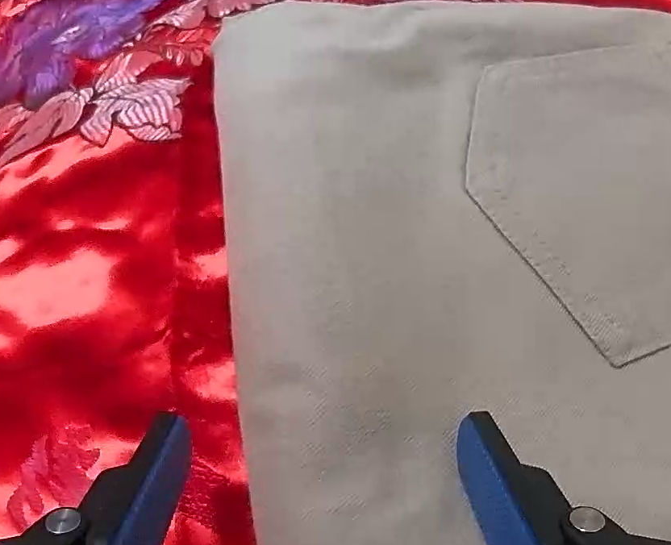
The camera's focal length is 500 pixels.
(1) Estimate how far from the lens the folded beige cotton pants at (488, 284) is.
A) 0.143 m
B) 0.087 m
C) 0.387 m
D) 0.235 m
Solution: A) 0.143 m
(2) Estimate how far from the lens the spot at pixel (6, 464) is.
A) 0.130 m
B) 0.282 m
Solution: A) 0.130 m
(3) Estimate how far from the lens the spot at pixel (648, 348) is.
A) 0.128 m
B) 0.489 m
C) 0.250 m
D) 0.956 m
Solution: A) 0.128 m
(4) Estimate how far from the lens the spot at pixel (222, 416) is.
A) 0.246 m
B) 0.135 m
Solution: B) 0.135 m
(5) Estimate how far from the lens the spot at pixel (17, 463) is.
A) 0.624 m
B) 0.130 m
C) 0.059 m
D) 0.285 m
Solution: B) 0.130 m
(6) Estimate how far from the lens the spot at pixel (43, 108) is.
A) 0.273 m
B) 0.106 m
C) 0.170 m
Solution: A) 0.273 m
